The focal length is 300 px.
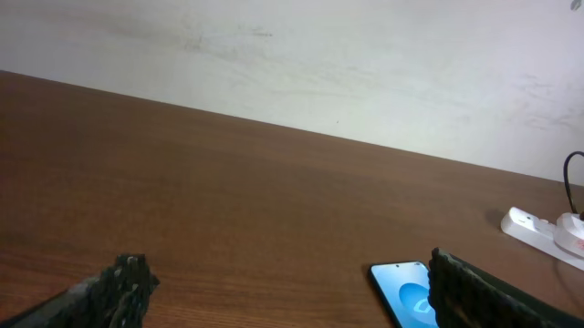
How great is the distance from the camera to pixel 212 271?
11.36 inches

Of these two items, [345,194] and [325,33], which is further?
[325,33]

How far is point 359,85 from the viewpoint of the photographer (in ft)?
1.920

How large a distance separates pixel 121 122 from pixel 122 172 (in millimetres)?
152

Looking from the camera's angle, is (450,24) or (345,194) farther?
(450,24)

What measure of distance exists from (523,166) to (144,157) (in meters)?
0.788

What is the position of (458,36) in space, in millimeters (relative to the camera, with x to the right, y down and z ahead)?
(304, -235, 539)

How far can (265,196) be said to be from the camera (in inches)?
16.12

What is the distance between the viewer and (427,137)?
2.102 feet

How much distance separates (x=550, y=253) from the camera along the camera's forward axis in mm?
428

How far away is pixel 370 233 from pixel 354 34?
14.25 inches

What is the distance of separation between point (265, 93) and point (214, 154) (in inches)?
7.45

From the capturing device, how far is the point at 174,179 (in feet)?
1.302

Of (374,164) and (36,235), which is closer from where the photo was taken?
(36,235)

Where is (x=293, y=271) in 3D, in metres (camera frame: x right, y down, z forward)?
(0.001, 0.112, 0.309)

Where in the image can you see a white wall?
[292,55]

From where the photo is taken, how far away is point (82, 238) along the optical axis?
0.946ft

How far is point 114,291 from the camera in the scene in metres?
0.076
